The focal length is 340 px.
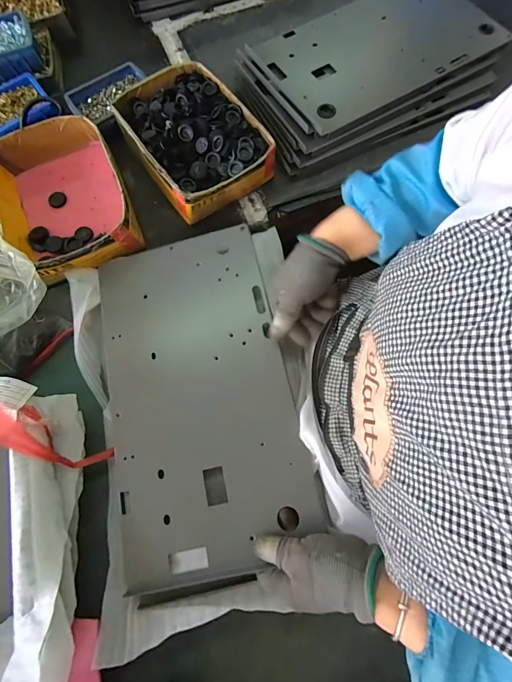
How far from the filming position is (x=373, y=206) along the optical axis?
357 mm

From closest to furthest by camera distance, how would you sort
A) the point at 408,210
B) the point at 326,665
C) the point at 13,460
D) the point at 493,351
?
1. the point at 493,351
2. the point at 408,210
3. the point at 13,460
4. the point at 326,665

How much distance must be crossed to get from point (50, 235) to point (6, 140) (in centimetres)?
17.2

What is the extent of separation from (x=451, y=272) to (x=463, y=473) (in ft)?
0.38

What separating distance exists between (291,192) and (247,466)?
0.45m

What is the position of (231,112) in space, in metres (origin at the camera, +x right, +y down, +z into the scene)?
(-0.040, -0.380, 0.519)

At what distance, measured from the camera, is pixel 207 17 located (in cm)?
67.7

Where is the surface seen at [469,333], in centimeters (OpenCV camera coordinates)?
(11.9, -0.7, 19.6)

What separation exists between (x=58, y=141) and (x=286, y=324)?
53.2 centimetres

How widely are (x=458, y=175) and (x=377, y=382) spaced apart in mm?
225

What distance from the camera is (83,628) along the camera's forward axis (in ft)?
1.40

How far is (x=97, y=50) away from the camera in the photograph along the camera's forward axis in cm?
66.4

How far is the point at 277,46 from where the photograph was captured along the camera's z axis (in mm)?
565

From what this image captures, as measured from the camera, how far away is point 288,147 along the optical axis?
53.8cm

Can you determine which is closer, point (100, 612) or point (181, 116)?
point (100, 612)

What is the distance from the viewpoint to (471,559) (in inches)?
7.83

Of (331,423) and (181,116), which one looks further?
(181,116)

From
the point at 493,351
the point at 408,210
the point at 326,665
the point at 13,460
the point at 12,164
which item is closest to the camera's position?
the point at 493,351

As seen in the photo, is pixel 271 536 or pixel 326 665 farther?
pixel 326 665

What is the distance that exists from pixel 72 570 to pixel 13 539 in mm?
76

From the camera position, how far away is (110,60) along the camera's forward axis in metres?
0.67

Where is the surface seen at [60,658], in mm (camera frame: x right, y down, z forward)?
(-192, 305, 374)

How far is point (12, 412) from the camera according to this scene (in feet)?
1.37
